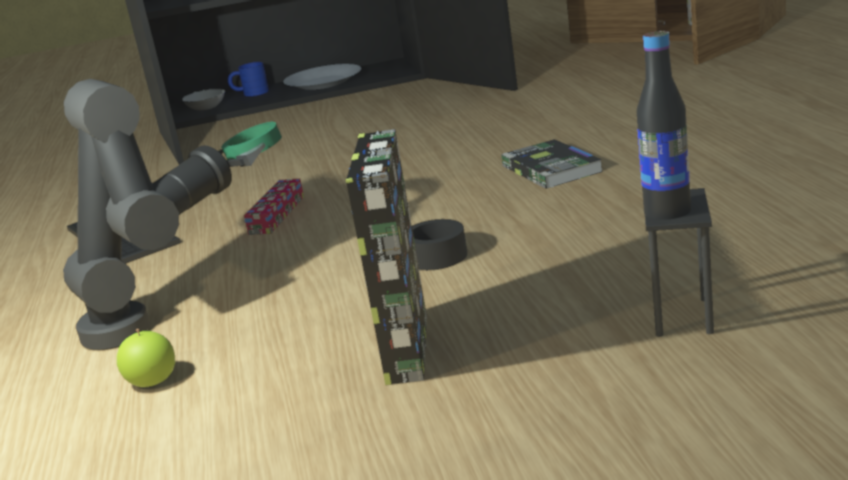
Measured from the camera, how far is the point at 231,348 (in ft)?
4.907

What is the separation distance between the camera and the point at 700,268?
1.389m

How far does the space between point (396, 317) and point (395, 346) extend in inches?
1.66

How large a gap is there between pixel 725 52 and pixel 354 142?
1.009m

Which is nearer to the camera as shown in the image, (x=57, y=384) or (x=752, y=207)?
(x=57, y=384)

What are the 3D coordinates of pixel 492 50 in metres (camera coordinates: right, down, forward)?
(0.177, -0.490, 2.600)

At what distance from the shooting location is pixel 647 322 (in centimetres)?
137.7

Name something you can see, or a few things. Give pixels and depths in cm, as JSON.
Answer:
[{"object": "bottle", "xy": [662, 135], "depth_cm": 123.5}, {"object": "box", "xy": [388, 255], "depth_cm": 125.4}]

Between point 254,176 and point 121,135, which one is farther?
point 254,176

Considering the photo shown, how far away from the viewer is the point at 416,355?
1309 millimetres

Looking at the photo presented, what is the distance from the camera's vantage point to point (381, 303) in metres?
1.281

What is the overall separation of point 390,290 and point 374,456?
0.695 ft

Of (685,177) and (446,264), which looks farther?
(446,264)

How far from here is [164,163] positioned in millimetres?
2474

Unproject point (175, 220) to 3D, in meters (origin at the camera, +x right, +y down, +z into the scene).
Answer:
(-0.370, -0.029, 1.498)

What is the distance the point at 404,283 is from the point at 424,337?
0.168 m

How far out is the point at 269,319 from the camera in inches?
61.71

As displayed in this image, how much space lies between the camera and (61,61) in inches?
161.66
